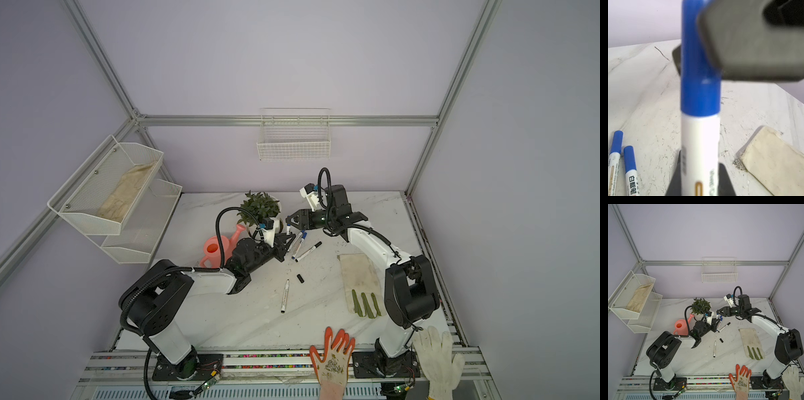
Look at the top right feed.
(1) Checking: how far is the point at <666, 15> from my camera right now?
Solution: About 0.524 metres from the camera.
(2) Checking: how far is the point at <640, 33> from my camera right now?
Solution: About 0.497 metres from the camera.
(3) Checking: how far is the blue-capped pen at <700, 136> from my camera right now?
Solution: About 0.057 metres from the camera.
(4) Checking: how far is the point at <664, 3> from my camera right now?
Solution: About 0.494 metres from the camera.
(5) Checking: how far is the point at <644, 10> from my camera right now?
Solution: About 0.463 metres from the camera.
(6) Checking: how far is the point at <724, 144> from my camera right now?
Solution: About 0.350 metres from the camera.
